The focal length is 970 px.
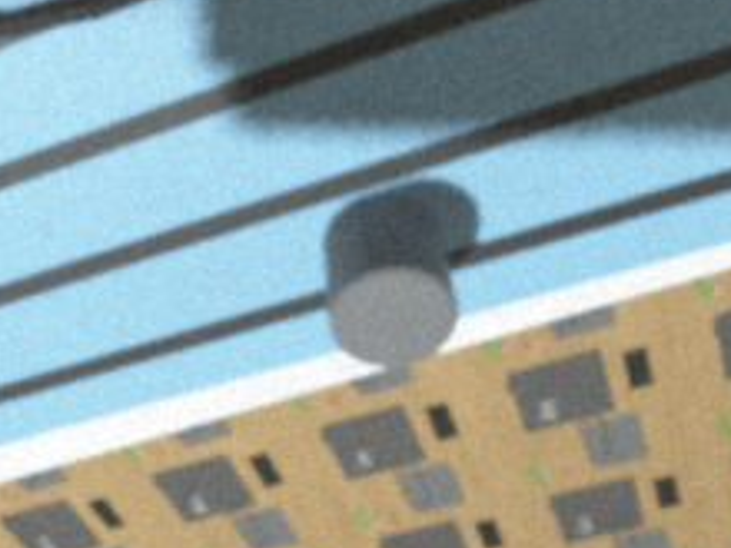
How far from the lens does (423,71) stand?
22.7 centimetres

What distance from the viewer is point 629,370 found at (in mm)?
1342

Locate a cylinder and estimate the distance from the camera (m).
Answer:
(387, 280), 0.220 m

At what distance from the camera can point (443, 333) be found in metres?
0.231

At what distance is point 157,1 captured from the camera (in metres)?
0.211

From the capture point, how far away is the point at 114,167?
0.769ft

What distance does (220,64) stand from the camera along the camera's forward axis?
22.1cm
